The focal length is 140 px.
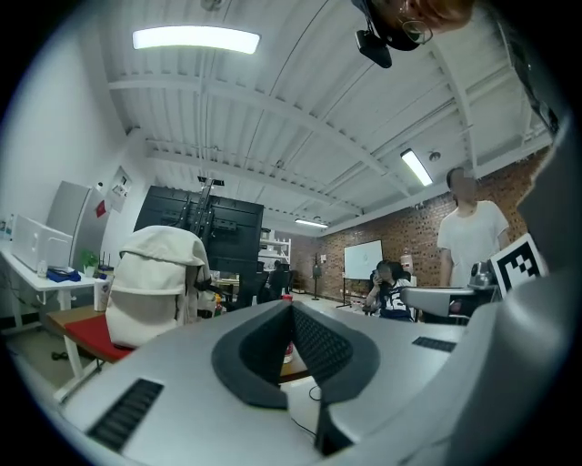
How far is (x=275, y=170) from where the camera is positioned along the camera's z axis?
2732 mm

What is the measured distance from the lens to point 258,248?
130.0 cm

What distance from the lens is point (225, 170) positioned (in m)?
2.493

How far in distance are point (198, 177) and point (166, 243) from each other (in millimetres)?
1070

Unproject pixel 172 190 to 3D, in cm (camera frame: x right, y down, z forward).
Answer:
(-118.4, -40.5, 110.3)

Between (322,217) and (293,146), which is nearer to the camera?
(293,146)

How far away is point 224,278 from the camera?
3172mm

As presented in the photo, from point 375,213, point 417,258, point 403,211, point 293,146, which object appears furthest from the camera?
point 375,213

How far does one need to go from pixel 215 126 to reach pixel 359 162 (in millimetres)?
2587

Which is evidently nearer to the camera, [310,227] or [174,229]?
[174,229]

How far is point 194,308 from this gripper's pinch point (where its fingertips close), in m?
0.516

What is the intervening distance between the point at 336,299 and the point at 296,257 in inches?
95.79

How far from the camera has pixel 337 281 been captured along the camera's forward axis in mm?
4506

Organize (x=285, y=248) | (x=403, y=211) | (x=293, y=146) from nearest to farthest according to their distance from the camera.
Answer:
(x=293, y=146)
(x=403, y=211)
(x=285, y=248)

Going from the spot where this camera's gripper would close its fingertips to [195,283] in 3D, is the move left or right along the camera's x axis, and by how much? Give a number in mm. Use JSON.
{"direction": "left", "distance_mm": 372}

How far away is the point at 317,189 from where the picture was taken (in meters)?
3.364

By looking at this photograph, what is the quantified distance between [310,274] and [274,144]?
4914mm

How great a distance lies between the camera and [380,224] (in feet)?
11.823

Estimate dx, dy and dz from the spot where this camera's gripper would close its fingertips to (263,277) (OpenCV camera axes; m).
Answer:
(-0.441, 0.683, 1.998)

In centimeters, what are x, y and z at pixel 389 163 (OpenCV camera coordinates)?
(198.8, -135.8, 224.5)

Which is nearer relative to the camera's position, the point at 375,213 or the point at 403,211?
the point at 403,211

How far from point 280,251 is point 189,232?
13.848 feet

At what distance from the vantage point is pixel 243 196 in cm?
375.2

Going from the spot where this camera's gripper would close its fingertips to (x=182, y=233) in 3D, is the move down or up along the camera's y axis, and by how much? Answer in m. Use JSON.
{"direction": "up", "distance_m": 0.044}

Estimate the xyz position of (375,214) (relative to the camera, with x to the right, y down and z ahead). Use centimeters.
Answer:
(258.1, -50.9, 379.7)

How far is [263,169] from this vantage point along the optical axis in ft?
8.856

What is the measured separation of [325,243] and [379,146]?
4.074 metres
